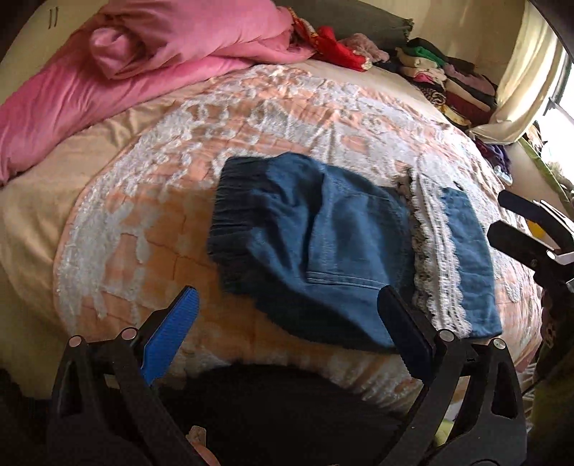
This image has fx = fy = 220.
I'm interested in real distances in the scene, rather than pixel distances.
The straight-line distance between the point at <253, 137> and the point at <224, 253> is 0.200 m.
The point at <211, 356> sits 0.144 m from the camera.
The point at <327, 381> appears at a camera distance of 0.153 m.
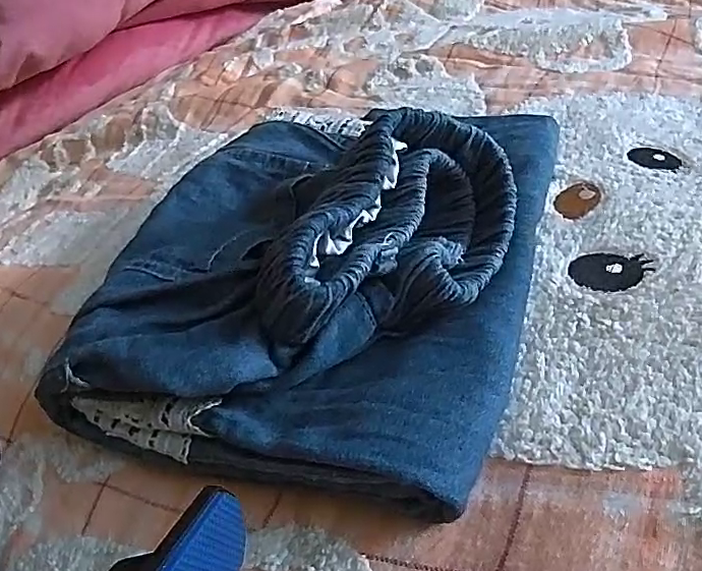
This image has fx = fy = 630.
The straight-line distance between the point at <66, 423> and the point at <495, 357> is 0.180 m.
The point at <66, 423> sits 0.244 m from the camera.
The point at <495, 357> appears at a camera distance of 0.203 m.
